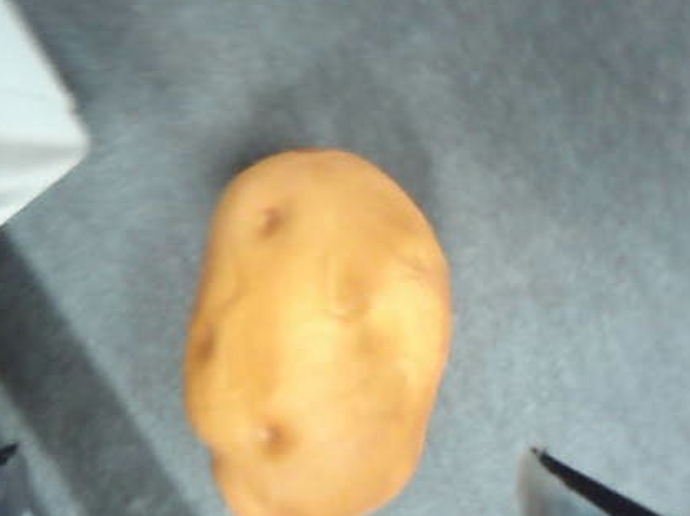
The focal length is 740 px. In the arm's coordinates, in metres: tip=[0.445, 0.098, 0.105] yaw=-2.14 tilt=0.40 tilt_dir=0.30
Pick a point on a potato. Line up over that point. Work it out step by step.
Potato: pixel (316, 338)
Going straight down, the gripper lands at: (329, 420)
Gap right in the picture ≈ -0.002 m
Gap up in the picture ≈ 0.019 m
Picture right, in the arm's axes = (cos(yaw), sin(yaw)) = (cos(-2.14), sin(-2.14)) = (-0.539, -0.842)
Picture up, in the arm's axes = (-sin(yaw), cos(yaw)) = (0.842, -0.539)
Move = gap right · picture right + gap up · picture up = -0.002 · (-0.539, -0.842) + 0.019 · (0.842, -0.539) = (0.017, -0.009) m
Goal = tip + move = (0.445, 0.098) + (0.017, -0.009) = (0.462, 0.089) m
Distance to move = √(0.017² + (-0.009)²) = 0.019 m
Already lined up (within 0.02 m)? 0.019 < 0.02, so yes
